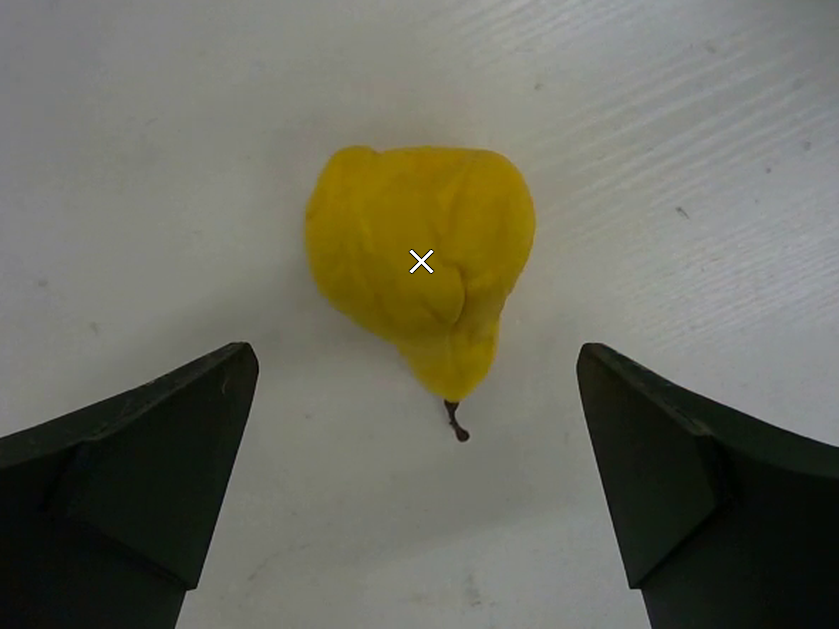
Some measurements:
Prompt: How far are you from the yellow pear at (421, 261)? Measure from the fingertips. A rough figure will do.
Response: about 29 mm

